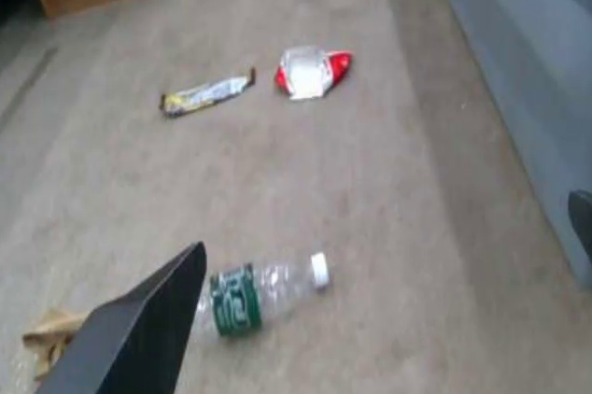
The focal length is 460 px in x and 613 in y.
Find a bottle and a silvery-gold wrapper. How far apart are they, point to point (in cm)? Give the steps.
Bottle: pixel (246, 296), depth ≈ 55.0 cm
Silvery-gold wrapper: pixel (180, 103), depth ≈ 96.2 cm
Offset in the image plane ≈ 31.3 cm
Depth offset = 96.2 - 55.0 = 41.2 cm
Total distance = √(offset in the image plane² + depth offset²) = √(31.3² + 41.2²) = 51.7 cm
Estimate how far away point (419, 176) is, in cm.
70.6
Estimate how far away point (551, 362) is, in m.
0.489
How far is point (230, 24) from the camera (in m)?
1.185
